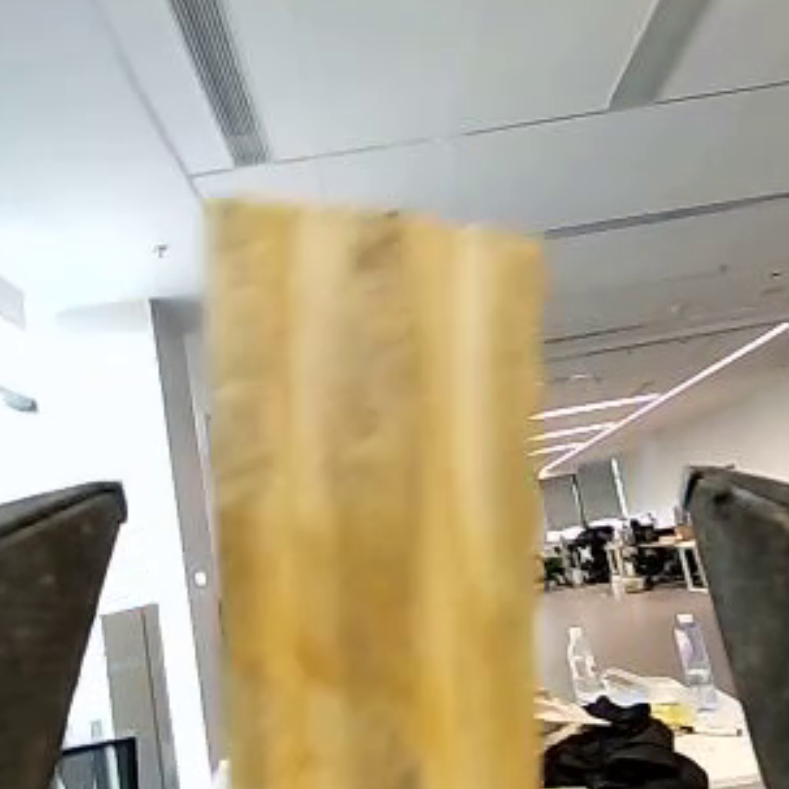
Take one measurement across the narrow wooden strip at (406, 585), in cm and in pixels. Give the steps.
True size ≈ 3.5 cm
Edge pixels: (225, 585), (529, 585)
Size in the image = 529 - 225 = 304 px
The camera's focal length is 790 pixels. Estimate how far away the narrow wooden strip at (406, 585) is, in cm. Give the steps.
Depth = focal length × true size / size in the image = 790 × 3.5 / 304 = 9.1 cm
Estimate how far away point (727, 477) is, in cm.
8.9
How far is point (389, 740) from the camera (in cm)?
8.6
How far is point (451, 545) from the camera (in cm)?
8.9
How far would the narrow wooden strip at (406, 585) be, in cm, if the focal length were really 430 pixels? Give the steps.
Depth = focal length × true size / size in the image = 430 × 3.5 / 304 = 5.0 cm
